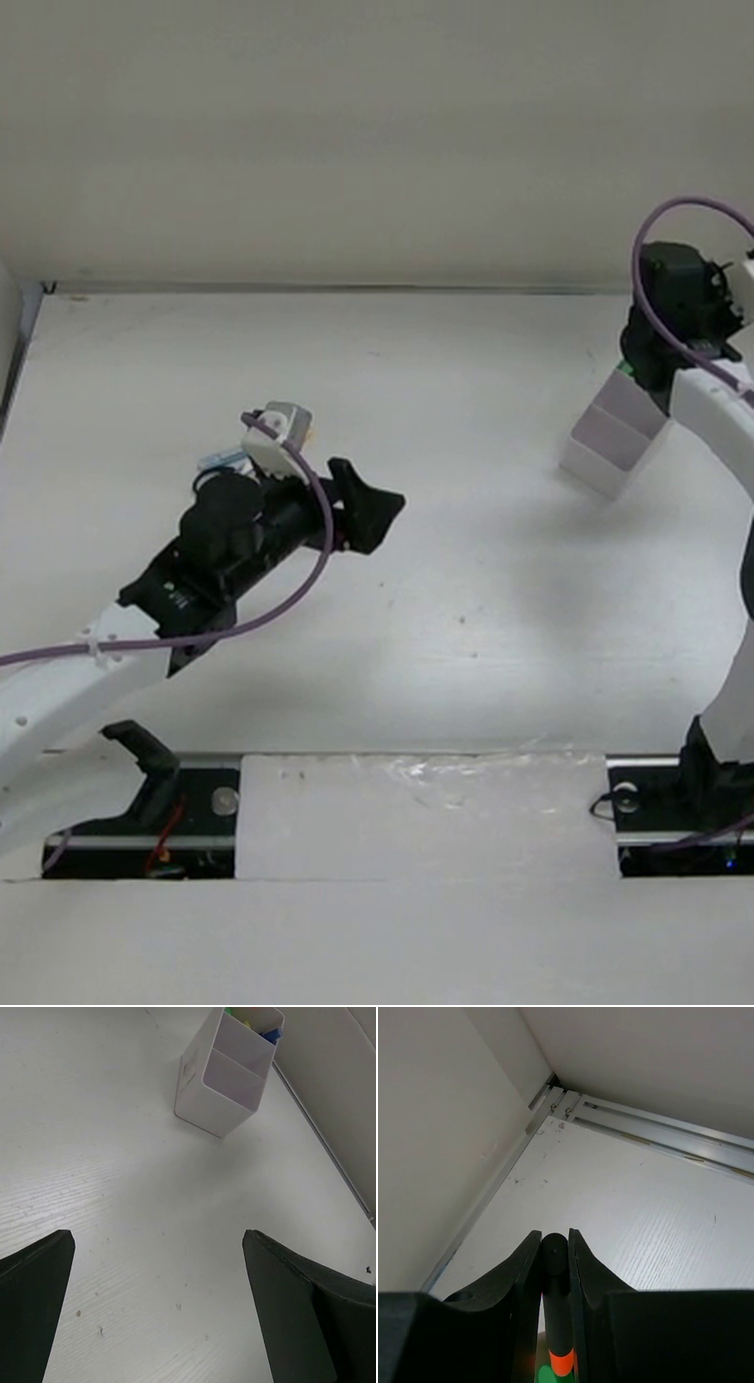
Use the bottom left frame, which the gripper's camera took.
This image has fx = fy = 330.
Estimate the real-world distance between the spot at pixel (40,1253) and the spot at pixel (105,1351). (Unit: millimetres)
The Euclidean distance from the spot at pixel (40,1253) to the spot at pixel (105,1351) measures 223 millimeters.
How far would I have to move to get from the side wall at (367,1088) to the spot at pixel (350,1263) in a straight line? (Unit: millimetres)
The real-world distance between the side wall at (367,1088) and the spot at pixel (350,1263) is approximately 341 millimeters.
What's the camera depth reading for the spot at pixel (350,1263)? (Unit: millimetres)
The spot at pixel (350,1263) appears at a camera distance of 558 millimeters.
